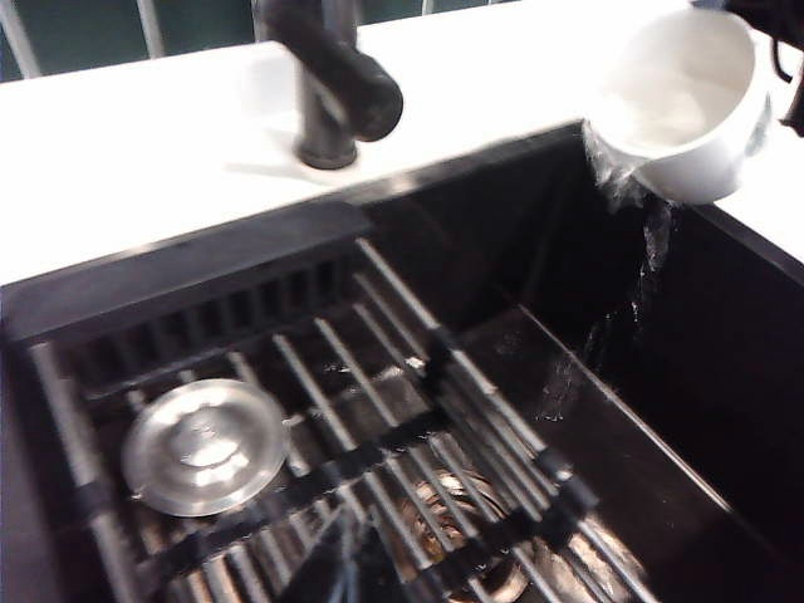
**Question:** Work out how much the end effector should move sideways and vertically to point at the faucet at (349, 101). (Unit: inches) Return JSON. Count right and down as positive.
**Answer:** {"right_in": -1.2, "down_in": -0.8}

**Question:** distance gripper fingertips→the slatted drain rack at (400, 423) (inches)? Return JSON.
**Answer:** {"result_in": 10.6}

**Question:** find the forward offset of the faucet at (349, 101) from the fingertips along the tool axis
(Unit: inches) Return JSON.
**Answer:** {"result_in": 11.1}

